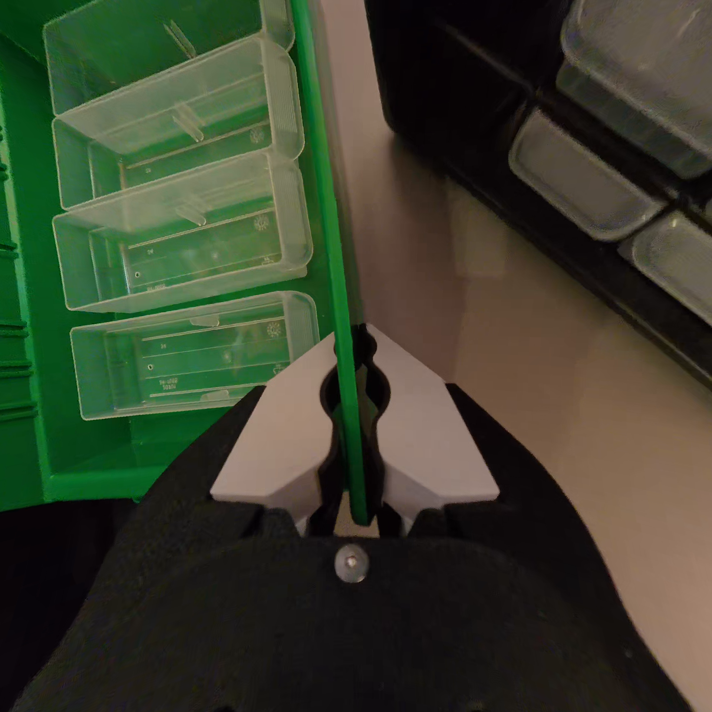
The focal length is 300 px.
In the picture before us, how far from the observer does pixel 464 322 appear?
6.76 inches

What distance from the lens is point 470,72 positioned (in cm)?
11.9

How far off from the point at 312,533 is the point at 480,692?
5.70 inches

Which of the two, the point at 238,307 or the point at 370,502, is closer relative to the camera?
the point at 370,502

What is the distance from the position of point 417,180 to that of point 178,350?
17.6 cm

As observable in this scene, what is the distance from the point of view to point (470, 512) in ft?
0.200

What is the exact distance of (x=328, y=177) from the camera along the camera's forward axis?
104 millimetres

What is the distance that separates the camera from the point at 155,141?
0.585 ft

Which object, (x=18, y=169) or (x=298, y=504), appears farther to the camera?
(x=18, y=169)

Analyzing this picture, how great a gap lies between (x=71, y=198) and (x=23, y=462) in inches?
5.83

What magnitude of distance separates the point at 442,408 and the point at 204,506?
6.3cm

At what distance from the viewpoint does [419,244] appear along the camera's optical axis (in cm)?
17.6

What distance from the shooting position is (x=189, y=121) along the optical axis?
167mm

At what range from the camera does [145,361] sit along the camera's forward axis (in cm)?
18.8

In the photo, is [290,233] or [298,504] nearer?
[298,504]

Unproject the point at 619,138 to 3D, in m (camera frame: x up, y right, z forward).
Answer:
(0.069, 0.083, 0.094)

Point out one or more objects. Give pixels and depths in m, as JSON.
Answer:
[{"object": "pale bench", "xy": [481, 346], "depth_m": 0.170}, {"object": "green cabinet", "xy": [27, 269], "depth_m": 0.164}, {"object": "black cabinet", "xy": [462, 96], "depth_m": 0.136}]

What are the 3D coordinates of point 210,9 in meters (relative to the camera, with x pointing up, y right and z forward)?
(0.184, -0.077, 0.159)
